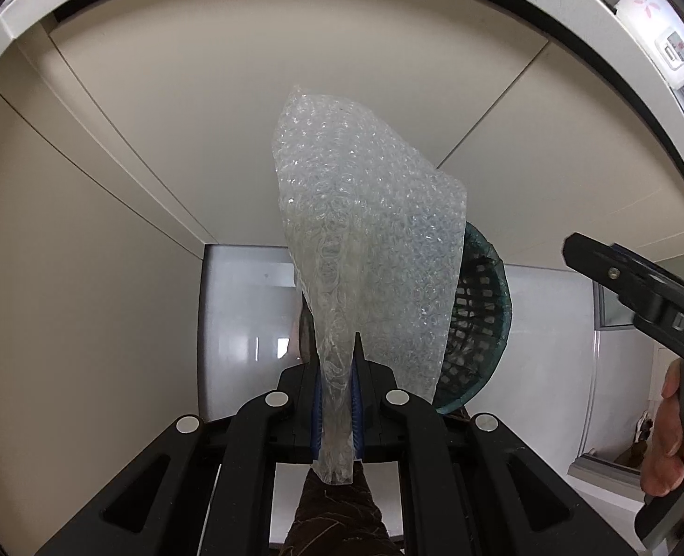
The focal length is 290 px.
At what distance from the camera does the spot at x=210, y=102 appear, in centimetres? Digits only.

20.6

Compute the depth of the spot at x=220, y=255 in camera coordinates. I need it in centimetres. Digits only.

78.5

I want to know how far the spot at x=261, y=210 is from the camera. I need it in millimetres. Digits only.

473

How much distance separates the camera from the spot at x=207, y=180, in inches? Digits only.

14.1

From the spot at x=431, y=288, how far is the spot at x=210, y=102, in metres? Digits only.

0.241

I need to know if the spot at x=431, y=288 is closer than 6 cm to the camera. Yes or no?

No.

